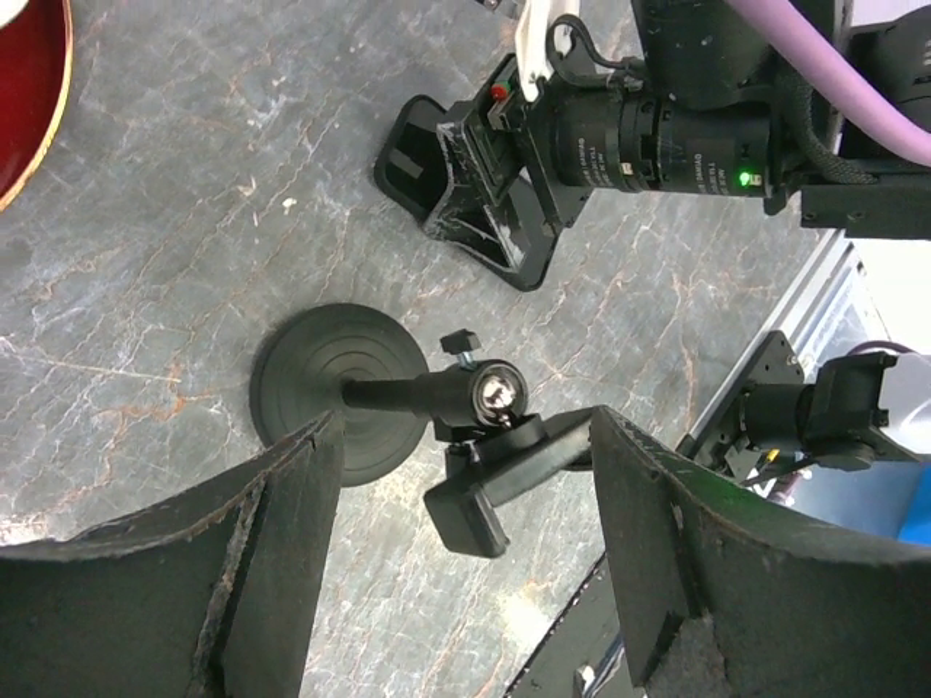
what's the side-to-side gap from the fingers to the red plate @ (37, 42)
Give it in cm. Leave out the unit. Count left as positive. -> 20.9
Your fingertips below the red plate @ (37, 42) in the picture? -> yes
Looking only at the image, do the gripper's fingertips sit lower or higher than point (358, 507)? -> higher
